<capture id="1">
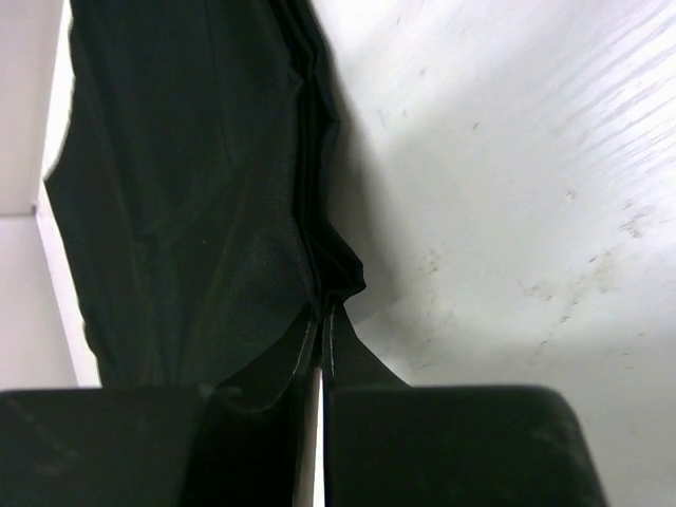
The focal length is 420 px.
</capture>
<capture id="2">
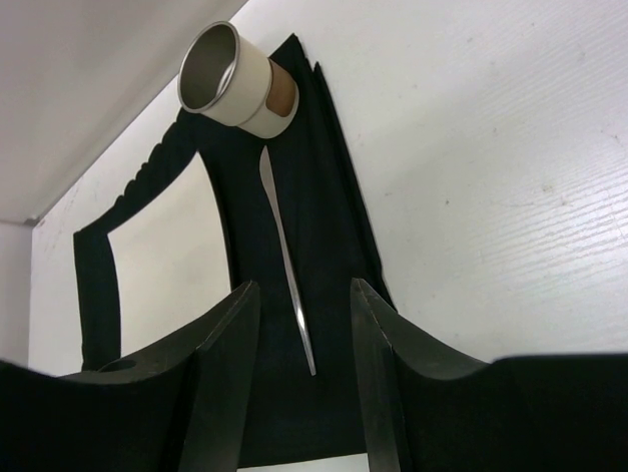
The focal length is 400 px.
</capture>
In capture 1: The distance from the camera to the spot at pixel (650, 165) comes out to 10 cm.
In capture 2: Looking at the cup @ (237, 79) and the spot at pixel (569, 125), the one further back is the cup @ (237, 79).
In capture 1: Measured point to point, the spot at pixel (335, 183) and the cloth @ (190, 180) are 13 cm apart.
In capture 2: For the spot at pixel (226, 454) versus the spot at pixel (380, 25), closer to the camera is the spot at pixel (226, 454).
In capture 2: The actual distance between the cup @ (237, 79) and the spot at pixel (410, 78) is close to 13 cm.
